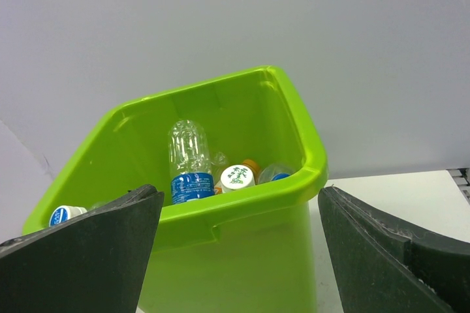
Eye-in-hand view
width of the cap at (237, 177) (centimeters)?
2.9

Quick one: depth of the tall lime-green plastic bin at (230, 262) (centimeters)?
29.9

